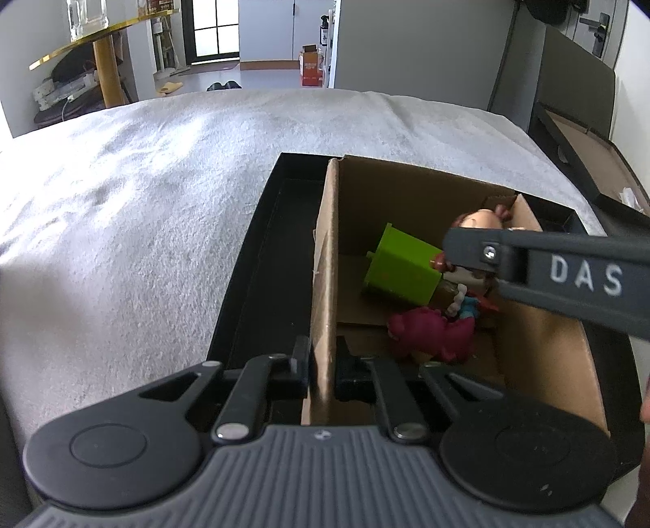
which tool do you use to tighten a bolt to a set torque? a torque wrench
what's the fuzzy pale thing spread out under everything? It's a soft bed cover or blanket.
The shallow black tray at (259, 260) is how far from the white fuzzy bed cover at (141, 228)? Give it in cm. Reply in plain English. Measured in 3D, the distance from the white fuzzy bed cover at (141, 228) to the shallow black tray at (259, 260) is 13.6cm.
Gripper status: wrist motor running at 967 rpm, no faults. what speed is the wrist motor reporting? The wrist motor is reporting 967 rpm.
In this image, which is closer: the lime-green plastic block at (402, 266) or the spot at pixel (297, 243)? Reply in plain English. Of the spot at pixel (297, 243) and the lime-green plastic block at (402, 266), the one nearer the lens is the lime-green plastic block at (402, 266).
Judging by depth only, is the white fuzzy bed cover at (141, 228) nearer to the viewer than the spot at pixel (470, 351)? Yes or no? No
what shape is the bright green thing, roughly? It's roughly a cube.
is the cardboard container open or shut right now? open at the top
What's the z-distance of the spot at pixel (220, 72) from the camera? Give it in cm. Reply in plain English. The spot at pixel (220, 72) lies at roughly 204.5cm from the camera.
